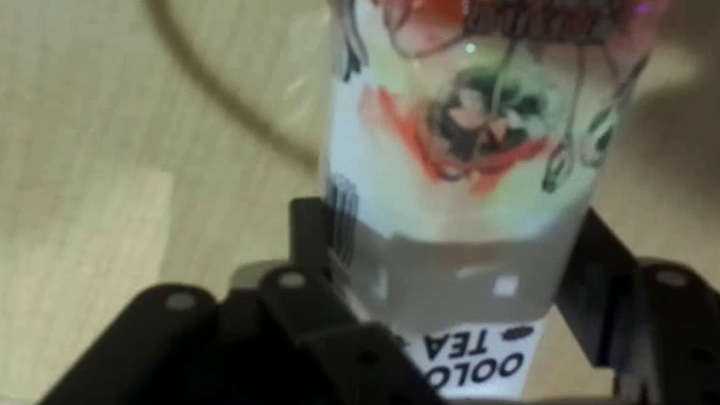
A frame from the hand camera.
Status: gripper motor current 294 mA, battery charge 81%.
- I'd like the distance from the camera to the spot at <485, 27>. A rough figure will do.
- About 12 cm
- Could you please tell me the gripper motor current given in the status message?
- The gripper motor current is 294 mA.
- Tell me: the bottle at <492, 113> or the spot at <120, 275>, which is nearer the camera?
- The bottle at <492, 113>
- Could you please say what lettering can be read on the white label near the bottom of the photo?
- The upside-down black lettering reads "TEA" and "OOLO", with the rest of the second word cut off.
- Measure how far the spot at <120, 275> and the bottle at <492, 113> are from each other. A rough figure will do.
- About 14 cm
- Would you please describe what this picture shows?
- A slightly blurry close-up shows a black gripper around a clear container with a colourful printed design, above a light beige surface.
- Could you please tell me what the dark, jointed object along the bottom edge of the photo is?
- It appears to be the black gripper of the robot or hand-held device.
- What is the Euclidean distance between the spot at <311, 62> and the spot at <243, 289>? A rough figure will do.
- About 8 cm
